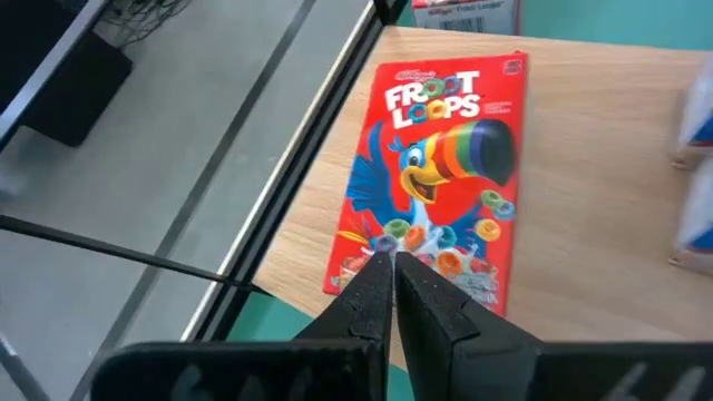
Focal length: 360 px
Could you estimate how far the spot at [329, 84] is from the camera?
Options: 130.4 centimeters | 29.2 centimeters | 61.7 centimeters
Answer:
29.2 centimeters
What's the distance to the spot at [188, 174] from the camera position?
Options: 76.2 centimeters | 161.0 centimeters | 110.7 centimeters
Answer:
161.0 centimeters
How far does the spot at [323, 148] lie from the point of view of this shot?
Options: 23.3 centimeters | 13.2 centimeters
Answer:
23.3 centimeters
